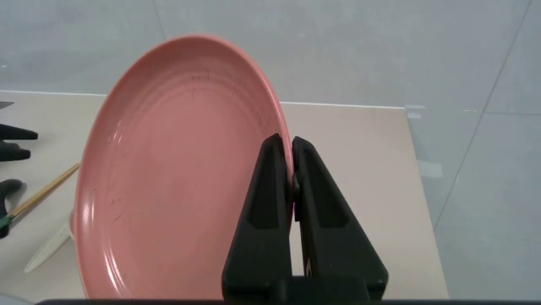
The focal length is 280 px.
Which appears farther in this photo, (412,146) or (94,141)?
(412,146)

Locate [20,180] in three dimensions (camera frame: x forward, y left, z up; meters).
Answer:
(0.544, 0.488, -0.051)

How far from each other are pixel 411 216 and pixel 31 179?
714 millimetres

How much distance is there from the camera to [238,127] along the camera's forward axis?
14.4cm

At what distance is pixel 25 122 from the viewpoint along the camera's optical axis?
0.801 metres

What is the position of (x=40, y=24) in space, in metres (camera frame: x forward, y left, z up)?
(0.809, 0.668, 0.385)

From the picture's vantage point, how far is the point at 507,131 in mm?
609

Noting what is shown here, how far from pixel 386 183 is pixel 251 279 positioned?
439 mm

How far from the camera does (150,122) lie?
6.90 inches

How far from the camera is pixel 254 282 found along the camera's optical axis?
6.3cm

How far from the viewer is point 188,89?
16.2 cm

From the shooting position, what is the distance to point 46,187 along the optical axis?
525mm

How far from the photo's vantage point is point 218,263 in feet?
0.470

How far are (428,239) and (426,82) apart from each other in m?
0.383

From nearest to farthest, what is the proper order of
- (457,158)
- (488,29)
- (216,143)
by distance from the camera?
(216,143) → (488,29) → (457,158)

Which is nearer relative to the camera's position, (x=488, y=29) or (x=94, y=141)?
(x=94, y=141)

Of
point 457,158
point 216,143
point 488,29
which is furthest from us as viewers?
point 457,158

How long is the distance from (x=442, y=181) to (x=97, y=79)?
3.558 feet

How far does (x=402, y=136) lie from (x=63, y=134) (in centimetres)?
82.9

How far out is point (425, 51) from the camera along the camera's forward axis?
553 millimetres

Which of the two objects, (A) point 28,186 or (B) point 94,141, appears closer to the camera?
(B) point 94,141

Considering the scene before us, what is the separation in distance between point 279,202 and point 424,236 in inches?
14.14

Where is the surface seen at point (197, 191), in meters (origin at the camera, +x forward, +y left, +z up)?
(0.158, 0.040, -0.021)
